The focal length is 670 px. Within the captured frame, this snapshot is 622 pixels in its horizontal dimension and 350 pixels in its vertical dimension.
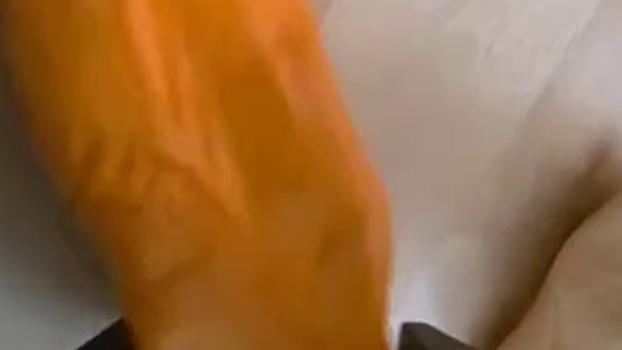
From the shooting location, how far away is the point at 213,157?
70mm

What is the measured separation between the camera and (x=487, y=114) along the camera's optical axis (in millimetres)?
122

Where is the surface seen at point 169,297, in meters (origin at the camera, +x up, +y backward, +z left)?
(-0.014, -0.075, 0.016)

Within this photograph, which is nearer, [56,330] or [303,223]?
[303,223]

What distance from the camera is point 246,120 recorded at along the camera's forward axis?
71 millimetres

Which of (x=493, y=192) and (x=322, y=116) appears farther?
(x=493, y=192)

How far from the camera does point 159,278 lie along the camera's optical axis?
7.4 cm

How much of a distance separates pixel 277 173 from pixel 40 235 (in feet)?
0.14

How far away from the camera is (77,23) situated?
0.06 m

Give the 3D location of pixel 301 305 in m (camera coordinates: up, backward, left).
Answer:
(-0.016, -0.080, 0.001)

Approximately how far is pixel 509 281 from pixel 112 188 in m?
0.11

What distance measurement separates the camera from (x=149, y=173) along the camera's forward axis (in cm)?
6.8

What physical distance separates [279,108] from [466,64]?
53 millimetres

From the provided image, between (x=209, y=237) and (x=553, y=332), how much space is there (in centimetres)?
8.8

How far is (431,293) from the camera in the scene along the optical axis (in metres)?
0.14

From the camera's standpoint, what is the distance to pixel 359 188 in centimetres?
7.8

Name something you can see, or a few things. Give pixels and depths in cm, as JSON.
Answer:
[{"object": "orange pepper", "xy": [198, 165], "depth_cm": 6.9}]

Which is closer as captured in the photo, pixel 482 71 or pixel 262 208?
pixel 262 208
